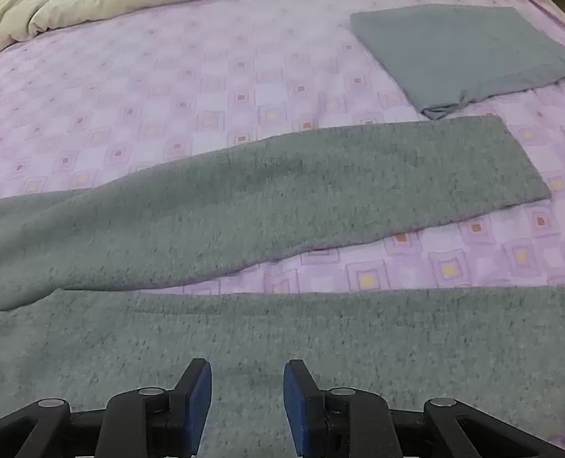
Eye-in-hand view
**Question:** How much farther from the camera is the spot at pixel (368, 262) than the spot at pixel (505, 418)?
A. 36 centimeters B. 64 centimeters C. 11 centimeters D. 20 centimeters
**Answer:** C

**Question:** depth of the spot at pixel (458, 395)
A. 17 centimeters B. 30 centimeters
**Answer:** B

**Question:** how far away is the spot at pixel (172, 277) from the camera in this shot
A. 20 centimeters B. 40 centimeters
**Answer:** B

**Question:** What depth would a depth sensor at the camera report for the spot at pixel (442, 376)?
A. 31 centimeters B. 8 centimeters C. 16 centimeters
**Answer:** A

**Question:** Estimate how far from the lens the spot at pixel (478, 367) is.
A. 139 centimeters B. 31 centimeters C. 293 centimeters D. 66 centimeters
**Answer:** B

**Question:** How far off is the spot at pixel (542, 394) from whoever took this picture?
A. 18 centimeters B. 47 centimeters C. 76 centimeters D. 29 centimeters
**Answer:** D

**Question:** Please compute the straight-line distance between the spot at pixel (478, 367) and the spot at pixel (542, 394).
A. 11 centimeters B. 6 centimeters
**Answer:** B

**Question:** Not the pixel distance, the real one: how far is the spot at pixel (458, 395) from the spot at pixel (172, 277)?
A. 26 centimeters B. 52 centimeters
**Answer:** A

